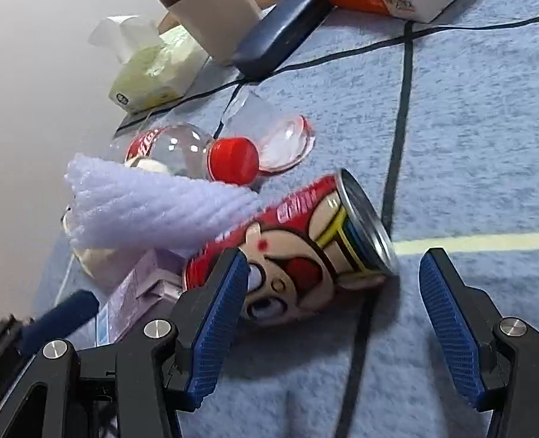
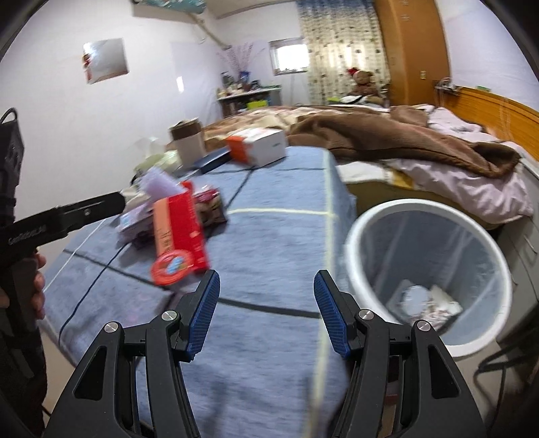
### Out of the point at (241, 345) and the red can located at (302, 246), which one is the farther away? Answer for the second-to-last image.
The point at (241, 345).

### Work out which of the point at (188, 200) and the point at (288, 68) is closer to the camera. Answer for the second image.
The point at (188, 200).

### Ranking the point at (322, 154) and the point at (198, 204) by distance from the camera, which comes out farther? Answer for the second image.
The point at (322, 154).

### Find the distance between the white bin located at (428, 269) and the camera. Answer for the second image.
10.4 inches.

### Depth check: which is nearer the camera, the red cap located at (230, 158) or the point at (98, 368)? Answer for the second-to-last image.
The point at (98, 368).

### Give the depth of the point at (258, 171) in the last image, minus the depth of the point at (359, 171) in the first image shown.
9.3 inches.

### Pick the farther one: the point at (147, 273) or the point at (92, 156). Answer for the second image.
The point at (92, 156).

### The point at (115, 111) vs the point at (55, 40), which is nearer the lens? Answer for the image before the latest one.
The point at (55, 40).

